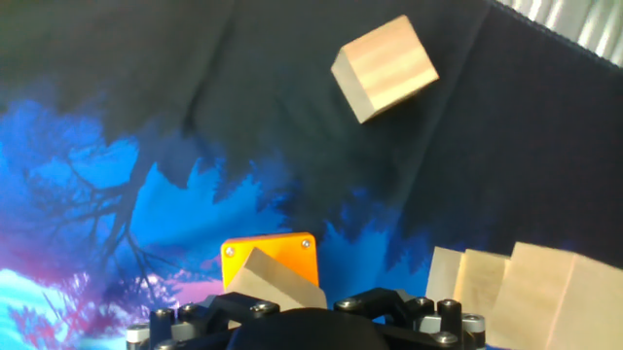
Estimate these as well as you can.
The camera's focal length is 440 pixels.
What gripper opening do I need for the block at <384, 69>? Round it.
Around 8 centimeters

